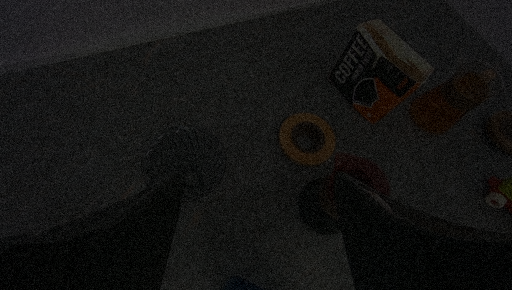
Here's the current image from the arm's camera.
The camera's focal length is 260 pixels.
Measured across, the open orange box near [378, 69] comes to 5.3 inches.
